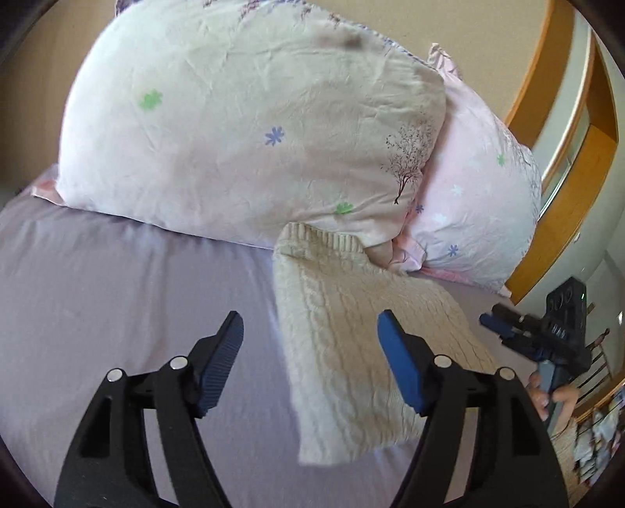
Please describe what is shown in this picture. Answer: A black two-jawed gripper is positioned over a bed with a lavender sheet, on which a folded cream cable-knit garment lies in front of floral-patterned pillows, while a hand holds another black device at the right.
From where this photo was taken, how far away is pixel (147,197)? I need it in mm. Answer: 206mm
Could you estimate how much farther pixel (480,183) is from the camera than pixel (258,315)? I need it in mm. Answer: 139mm
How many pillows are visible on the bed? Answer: There are two pillows visible on the bed.
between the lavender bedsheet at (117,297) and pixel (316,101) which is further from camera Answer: pixel (316,101)
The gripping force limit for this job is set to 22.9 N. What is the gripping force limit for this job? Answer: The gripping force limit is 22.9 N.
